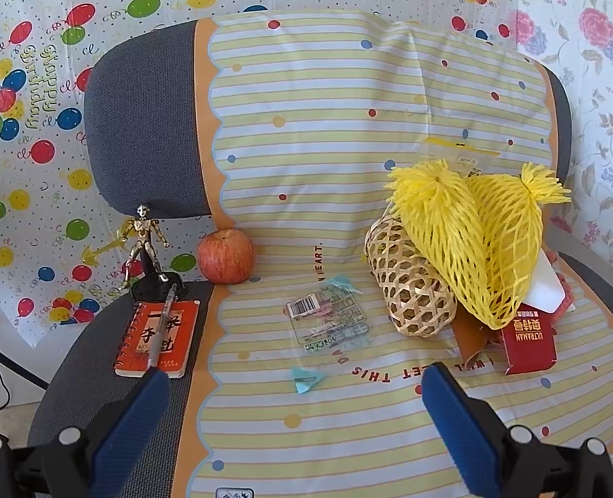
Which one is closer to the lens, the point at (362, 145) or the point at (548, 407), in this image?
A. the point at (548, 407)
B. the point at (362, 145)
A.
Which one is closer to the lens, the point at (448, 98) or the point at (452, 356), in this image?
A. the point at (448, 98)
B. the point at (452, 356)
B.
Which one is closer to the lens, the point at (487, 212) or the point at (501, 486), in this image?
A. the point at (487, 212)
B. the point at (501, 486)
B.
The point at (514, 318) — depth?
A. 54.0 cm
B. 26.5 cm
B.
